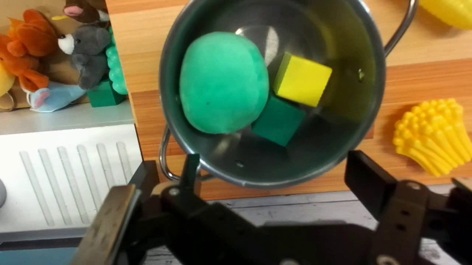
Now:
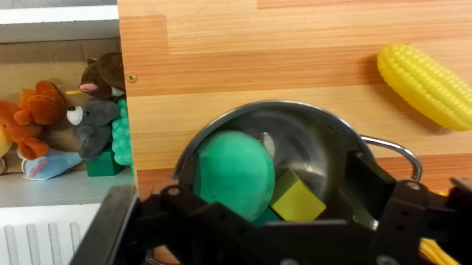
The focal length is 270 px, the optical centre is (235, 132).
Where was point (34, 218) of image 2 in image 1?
[44, 142]
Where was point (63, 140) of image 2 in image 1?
[63, 73]
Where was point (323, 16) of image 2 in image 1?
out of view
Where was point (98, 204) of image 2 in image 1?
[99, 127]
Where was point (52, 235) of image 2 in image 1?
[63, 158]
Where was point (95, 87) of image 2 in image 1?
[80, 10]
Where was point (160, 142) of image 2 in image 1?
[150, 63]
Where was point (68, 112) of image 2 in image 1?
[59, 41]
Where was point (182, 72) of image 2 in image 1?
out of view
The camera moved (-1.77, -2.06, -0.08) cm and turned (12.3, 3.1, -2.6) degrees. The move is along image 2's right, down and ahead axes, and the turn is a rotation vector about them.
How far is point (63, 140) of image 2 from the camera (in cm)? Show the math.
Match in image 1: (63, 73)
Lens distortion: small
Corrected for the turn = (63, 73) rotated by (-12.3, -3.1, 2.6) degrees = (48, 123)
Shift in y = 123 - 140 = -17 px
Pixels from centre = 123 - 132 = -9 px
Depth = (focal length · move down - pixels from centre · move ahead) / shift = (270 · (-2.06) - (-9) · (-0.08)) / (-17) = (-556.2 - 0.72) / (-17) = -556.92 / (-17) = 32.8 cm
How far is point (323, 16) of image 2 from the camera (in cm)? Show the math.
Match in image 1: out of view, so can't triangulate
Estimated depth ≈ 21.1 cm
